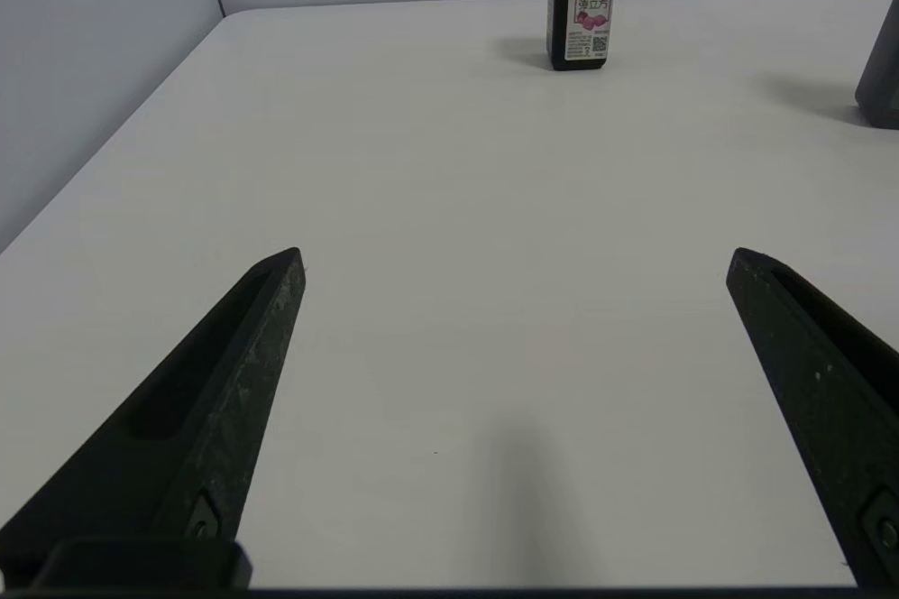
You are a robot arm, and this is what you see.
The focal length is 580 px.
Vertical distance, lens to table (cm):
19.1
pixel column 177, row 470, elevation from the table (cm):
13.0
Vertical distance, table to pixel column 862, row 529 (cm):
10.6
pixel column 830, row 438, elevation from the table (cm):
10.9
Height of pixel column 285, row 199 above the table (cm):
0.0
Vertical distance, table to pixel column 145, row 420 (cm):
12.6
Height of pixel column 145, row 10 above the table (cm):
4.4
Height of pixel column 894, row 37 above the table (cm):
5.5
